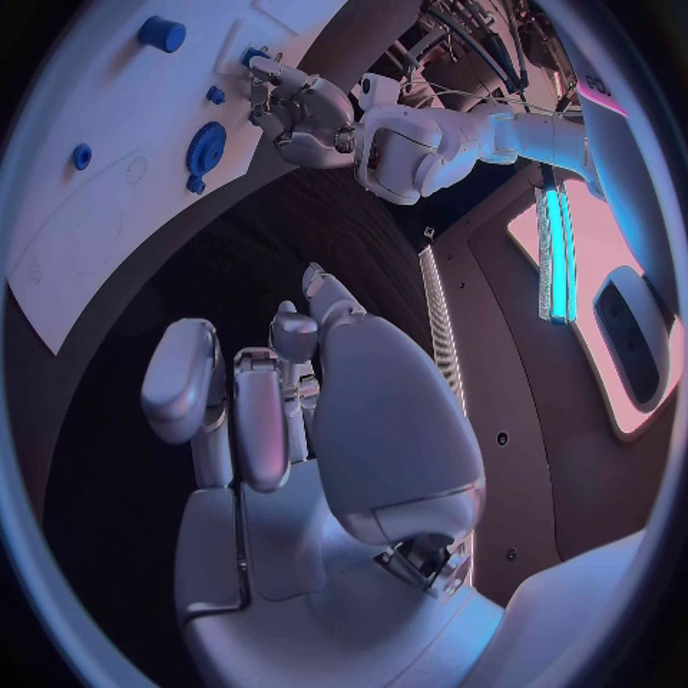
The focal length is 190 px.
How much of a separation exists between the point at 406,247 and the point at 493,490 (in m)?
2.427

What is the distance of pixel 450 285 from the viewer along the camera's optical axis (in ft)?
6.535

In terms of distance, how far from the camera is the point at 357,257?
1417 millimetres

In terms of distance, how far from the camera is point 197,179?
0.577 feet

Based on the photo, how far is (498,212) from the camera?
5.819 ft

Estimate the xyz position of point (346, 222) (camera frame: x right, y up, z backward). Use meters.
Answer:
(0.062, 0.803, -1.487)

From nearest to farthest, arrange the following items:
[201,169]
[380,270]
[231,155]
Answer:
[201,169] < [231,155] < [380,270]

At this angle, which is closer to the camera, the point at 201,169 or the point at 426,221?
the point at 201,169

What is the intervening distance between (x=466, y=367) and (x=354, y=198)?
1.732 metres

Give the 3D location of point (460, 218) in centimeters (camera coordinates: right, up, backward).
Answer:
(183.6, 150.3, -233.0)

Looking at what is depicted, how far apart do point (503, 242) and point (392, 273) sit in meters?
1.390

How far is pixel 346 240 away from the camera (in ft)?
4.551

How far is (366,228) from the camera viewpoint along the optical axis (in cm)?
173.2

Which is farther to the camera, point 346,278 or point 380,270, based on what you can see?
point 380,270

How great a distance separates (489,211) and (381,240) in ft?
5.523

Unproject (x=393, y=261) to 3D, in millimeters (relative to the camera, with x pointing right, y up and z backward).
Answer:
(570, 682, -1894)

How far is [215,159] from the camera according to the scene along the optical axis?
0.568 ft

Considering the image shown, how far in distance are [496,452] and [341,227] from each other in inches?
69.65

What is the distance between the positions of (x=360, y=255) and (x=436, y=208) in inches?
75.28

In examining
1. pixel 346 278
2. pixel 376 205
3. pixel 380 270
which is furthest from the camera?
pixel 376 205

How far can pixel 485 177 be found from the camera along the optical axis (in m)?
1.894

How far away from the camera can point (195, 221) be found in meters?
0.260

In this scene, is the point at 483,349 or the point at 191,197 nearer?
the point at 191,197
